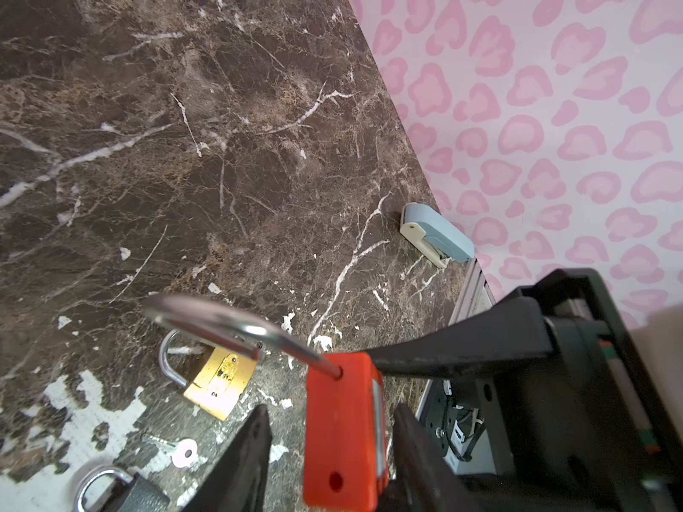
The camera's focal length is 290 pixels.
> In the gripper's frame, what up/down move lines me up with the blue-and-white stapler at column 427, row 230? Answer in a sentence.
The gripper's vertical error to the blue-and-white stapler at column 427, row 230, expressed in its own frame, is 8.1 cm down.
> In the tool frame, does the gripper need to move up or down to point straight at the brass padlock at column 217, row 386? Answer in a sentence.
In gripper coordinates, the vertical direction toward the brass padlock at column 217, row 386 is down.
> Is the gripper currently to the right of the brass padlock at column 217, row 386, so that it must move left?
yes
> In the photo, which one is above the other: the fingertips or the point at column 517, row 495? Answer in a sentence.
In the photo, the fingertips are above the point at column 517, row 495.
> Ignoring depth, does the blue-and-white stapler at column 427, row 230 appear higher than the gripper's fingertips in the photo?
Yes.
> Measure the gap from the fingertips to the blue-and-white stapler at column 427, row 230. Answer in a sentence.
The blue-and-white stapler at column 427, row 230 lies roughly 40.0 cm from the fingertips.
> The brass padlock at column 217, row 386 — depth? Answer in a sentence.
From where the picture was taken, the brass padlock at column 217, row 386 is about 21.6 cm away.
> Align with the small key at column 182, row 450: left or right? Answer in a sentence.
To grasp the small key at column 182, row 450, the jaws have to slide left.
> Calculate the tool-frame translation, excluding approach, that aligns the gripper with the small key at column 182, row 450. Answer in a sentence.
The alignment correction needed for the small key at column 182, row 450 in the end effector's frame is 10.4 cm left and 12.4 cm down.
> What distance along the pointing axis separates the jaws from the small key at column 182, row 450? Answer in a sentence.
The approach-axis offset between the TCP and the small key at column 182, row 450 is 6.7 cm.
